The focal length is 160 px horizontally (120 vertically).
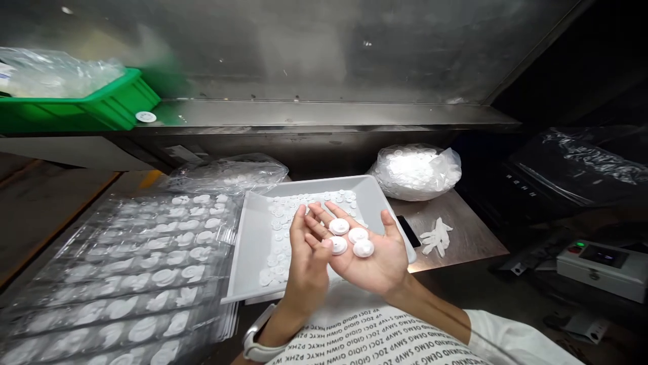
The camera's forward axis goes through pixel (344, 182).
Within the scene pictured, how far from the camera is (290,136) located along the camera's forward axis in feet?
1.807

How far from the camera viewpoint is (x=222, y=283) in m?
0.387

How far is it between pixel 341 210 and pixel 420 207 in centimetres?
56.1

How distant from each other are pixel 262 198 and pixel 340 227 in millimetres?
481

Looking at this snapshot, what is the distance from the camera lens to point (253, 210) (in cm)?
53.2

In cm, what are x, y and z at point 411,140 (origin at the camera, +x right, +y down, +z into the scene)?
(28.1, -23.3, 68.5)

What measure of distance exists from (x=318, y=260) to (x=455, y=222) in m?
0.690

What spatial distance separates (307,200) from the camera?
0.648 m

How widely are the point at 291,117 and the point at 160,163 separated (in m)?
0.568

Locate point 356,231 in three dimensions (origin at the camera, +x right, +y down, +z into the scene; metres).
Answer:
(0.015, 0.087, 0.216)

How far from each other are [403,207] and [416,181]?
0.266 m

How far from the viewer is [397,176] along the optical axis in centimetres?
45.4

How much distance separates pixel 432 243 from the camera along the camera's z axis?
1.882ft

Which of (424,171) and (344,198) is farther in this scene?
(344,198)

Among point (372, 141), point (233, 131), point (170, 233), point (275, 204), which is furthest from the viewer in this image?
point (372, 141)

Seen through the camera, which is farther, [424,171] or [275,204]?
[275,204]

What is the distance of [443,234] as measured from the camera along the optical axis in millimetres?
596

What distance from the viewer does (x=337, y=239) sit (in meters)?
0.205

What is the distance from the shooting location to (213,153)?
0.563 m

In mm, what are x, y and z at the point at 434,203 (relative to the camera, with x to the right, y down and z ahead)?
(388, 123, 704)

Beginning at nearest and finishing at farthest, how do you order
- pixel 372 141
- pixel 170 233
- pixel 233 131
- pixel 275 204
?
pixel 233 131, pixel 170 233, pixel 275 204, pixel 372 141

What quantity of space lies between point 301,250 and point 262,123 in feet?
1.132

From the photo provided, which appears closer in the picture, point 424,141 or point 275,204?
point 275,204
